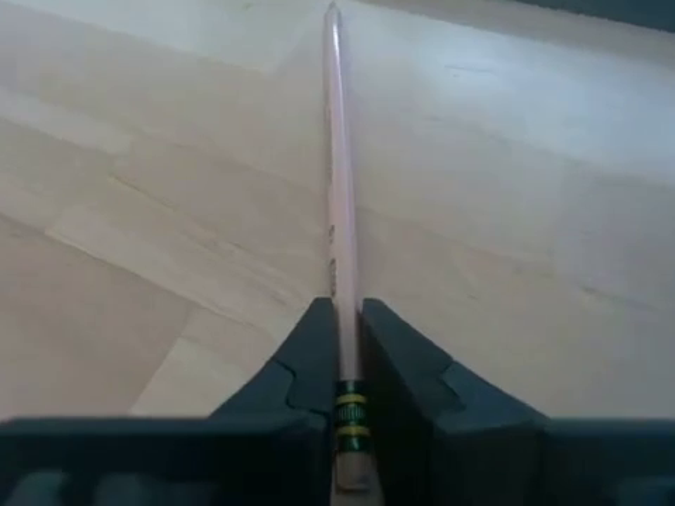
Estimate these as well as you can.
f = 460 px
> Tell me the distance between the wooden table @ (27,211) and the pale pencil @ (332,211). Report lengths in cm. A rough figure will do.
7 cm
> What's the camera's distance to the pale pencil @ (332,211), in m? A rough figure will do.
0.10 m
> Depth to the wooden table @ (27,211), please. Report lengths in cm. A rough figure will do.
10 cm
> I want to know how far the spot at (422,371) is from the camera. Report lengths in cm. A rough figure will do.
7 cm
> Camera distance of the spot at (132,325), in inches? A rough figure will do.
3 in
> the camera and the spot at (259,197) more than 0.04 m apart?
yes
